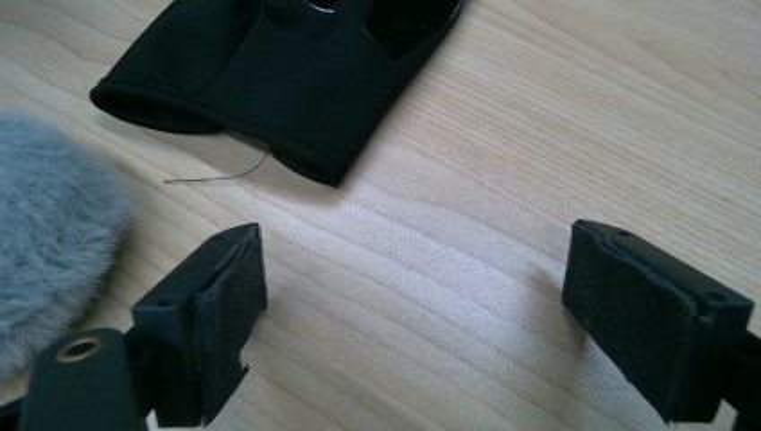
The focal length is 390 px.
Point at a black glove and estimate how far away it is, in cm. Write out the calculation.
Location: (284, 70)
Edge pixels: (92, 92), (399, 92)
Size in pixels = 399 - 92 = 307 px
Physical size: about 9.9 cm
Depth = focal length * physical size / size in pixels = 390 * 9.9 / 307 = 12.6 cm
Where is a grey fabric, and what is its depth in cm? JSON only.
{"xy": [65, 203], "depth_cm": 9.1}
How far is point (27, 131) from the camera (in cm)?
9.8
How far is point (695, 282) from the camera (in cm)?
6.1
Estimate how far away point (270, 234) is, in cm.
11.3
